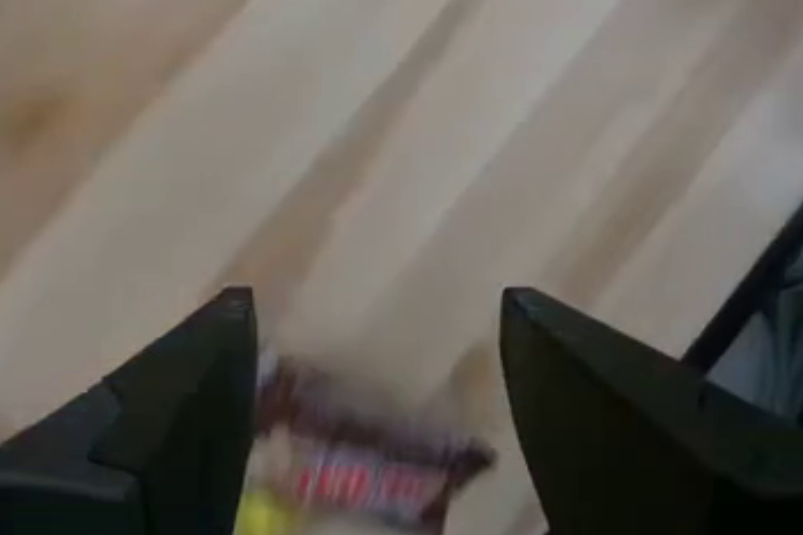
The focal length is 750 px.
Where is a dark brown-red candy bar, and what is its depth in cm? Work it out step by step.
Location: (349, 458)
Endpoints: (335, 509), (382, 402)
Apparent size = sqrt((382 - 335)^2 + (509 - 402)^2) = 117 px
True size ≈ 3.5 cm
Depth = focal length * true size / apparent size = 750 * 3.5 / 117 = 22.4 cm
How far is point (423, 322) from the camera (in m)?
0.242
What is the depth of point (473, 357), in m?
0.257
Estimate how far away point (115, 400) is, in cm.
7.0
